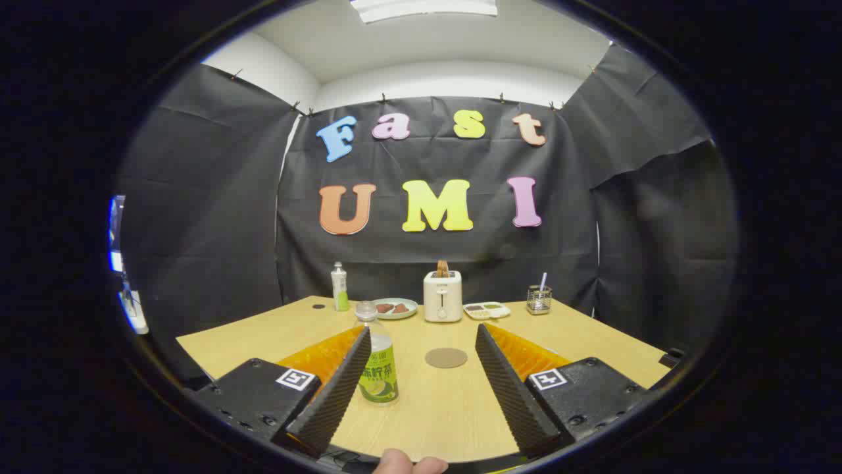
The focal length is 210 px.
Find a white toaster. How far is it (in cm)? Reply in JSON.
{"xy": [443, 288], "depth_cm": 63.3}
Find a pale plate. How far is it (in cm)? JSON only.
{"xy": [396, 301], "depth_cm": 83.1}
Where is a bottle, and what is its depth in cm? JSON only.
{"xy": [378, 380], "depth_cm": 20.5}
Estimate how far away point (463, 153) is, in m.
1.006
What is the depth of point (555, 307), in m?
0.682
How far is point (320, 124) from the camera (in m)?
1.035
